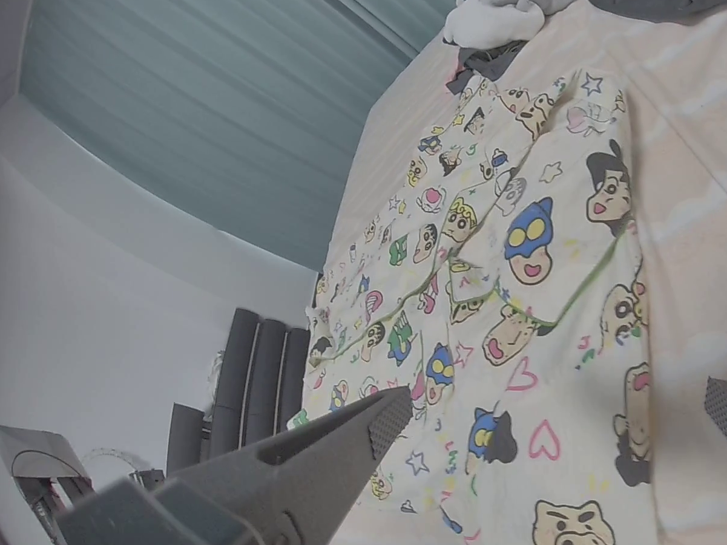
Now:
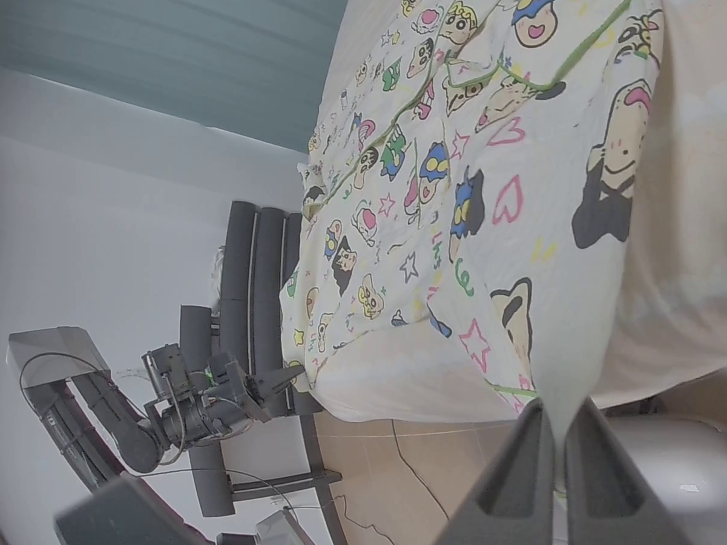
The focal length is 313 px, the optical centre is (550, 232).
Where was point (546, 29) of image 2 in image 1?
[542, 269]
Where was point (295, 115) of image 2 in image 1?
[306, 231]
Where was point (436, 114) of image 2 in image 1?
[441, 312]
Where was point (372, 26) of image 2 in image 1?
[381, 179]
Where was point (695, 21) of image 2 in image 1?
[675, 263]
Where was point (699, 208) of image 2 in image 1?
[677, 456]
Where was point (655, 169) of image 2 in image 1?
[638, 422]
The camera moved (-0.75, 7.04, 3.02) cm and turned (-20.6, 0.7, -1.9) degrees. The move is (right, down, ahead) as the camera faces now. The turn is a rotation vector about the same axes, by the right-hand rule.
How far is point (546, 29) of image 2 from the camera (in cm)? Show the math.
Same point in image 1: (542, 269)
Lens distortion: too large to triangulate
Depth by eye ≈ 15.8 cm
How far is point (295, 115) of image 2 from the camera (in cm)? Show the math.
Same point in image 1: (306, 231)
Lens distortion: too large to triangulate
Depth by eye ≈ 156.8 cm
